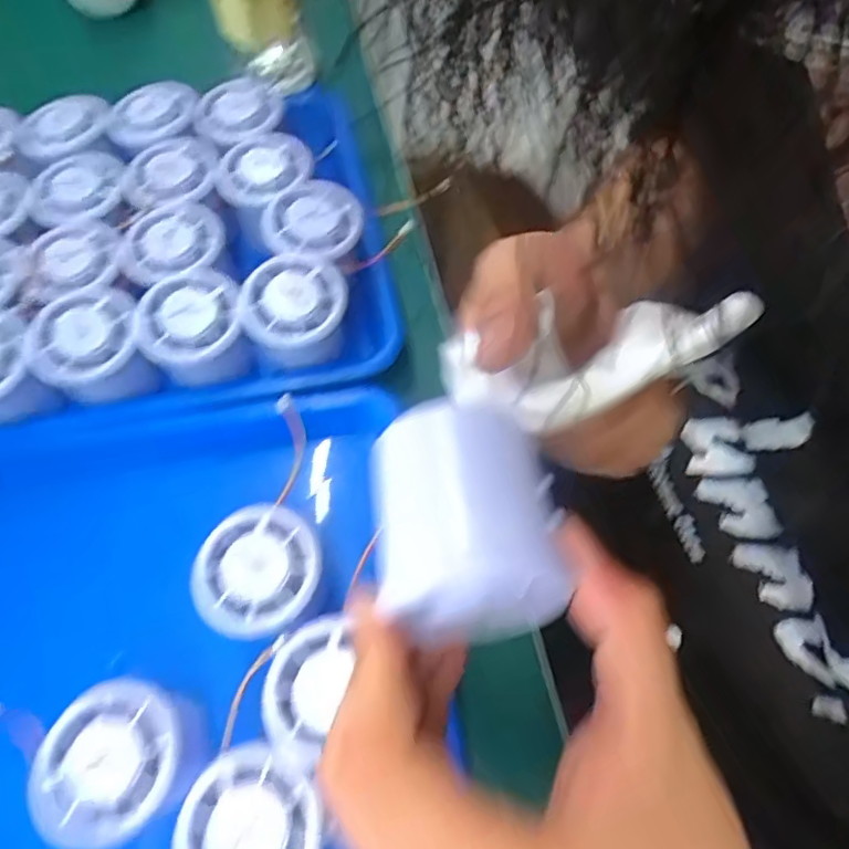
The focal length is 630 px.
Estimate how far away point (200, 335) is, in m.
0.338
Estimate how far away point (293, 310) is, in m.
0.342
